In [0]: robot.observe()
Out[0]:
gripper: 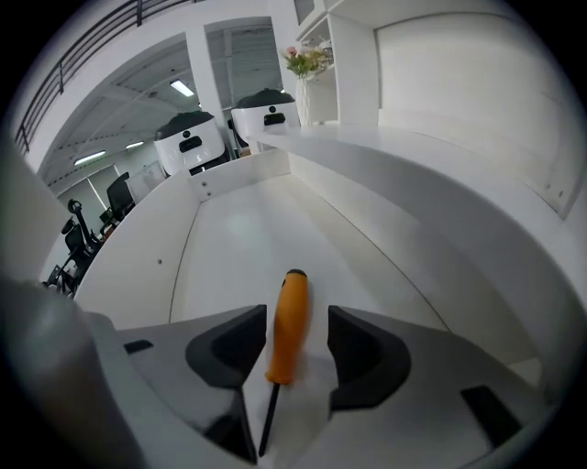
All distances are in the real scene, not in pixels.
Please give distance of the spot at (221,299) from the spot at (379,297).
174 mm

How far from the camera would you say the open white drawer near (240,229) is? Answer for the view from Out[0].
234 mm

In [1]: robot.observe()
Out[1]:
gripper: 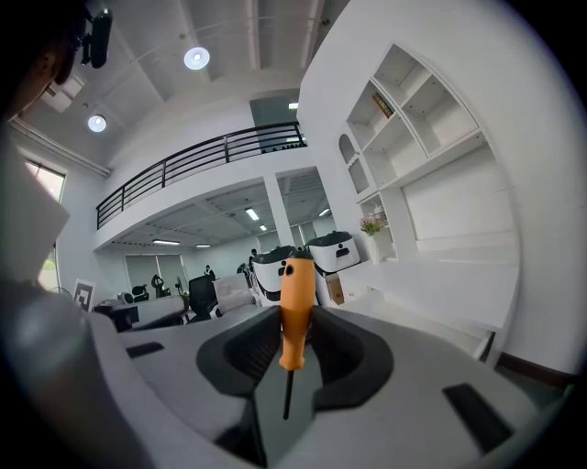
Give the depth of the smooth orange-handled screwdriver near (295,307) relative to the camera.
96 mm

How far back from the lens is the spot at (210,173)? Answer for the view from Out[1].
2234 mm

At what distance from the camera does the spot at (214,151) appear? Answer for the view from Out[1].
2475 mm

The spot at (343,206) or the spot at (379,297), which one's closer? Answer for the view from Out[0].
The spot at (379,297)

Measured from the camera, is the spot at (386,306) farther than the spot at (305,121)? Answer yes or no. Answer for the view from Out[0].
No

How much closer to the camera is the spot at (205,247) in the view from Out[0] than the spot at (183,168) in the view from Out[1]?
2166 mm

